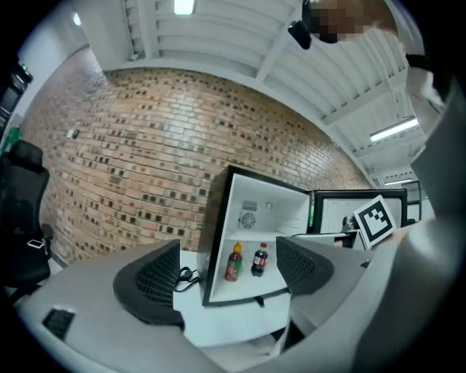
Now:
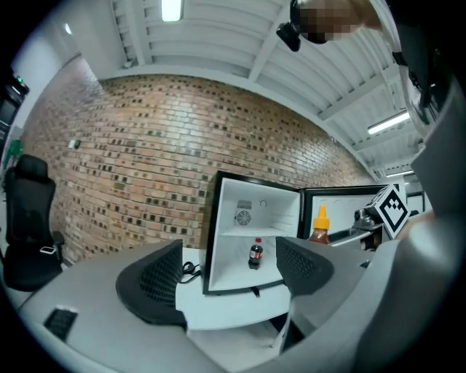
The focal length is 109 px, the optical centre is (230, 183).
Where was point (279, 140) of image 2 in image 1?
[284, 142]
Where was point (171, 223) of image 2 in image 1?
[168, 223]
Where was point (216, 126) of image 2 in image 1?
[222, 123]
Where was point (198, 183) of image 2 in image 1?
[199, 181]
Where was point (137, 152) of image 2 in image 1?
[137, 145]
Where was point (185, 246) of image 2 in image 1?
[182, 248]
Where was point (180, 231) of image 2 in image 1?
[176, 232]
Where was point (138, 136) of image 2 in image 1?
[140, 128]
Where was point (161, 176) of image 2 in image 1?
[160, 172]
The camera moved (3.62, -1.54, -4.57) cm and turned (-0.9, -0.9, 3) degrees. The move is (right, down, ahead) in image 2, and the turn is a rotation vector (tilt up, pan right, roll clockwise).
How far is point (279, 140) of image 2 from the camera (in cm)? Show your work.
Same point in image 1: (284, 142)
Lens distortion: too large to triangulate
Depth by eye ≈ 109.7 cm
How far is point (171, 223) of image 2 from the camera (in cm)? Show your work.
Same point in image 1: (168, 223)
Lens distortion: too large to triangulate
Depth by eye ≈ 73.3 cm
